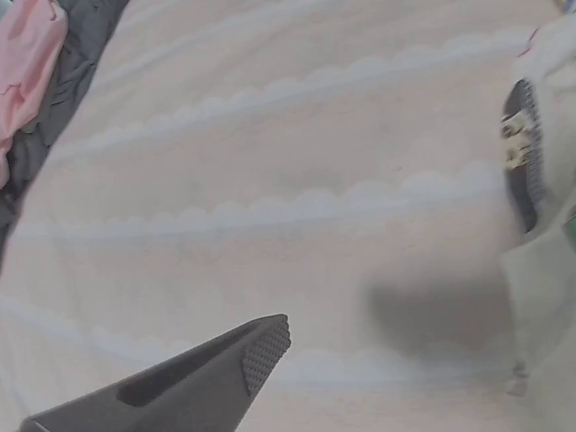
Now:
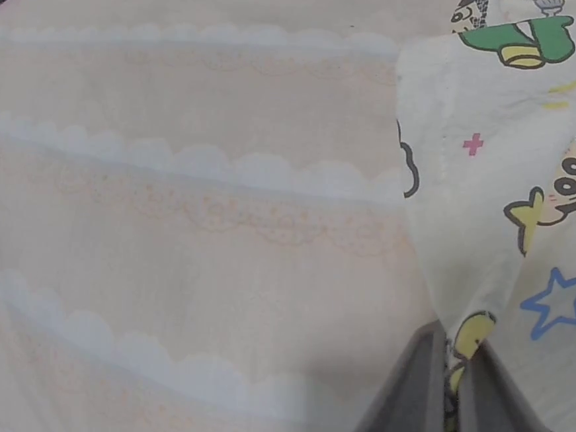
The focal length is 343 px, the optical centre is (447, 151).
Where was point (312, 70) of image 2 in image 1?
[381, 241]
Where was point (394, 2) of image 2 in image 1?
[432, 116]
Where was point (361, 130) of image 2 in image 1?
[454, 303]
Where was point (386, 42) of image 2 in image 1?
[443, 181]
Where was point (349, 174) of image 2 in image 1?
[459, 352]
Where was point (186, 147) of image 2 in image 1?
[298, 352]
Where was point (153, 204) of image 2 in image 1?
[294, 410]
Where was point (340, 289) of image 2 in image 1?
out of view
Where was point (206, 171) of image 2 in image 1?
[328, 373]
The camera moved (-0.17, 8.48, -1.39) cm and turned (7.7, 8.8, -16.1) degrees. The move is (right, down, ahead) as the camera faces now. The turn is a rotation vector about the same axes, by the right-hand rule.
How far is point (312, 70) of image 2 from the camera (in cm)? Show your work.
In image 1: (381, 241)
Lens distortion: too large to triangulate
Estimated depth ≈ 15.2 cm
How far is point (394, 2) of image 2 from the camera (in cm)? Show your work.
In image 1: (432, 116)
Lens distortion: too large to triangulate
Estimated depth ≈ 18.4 cm
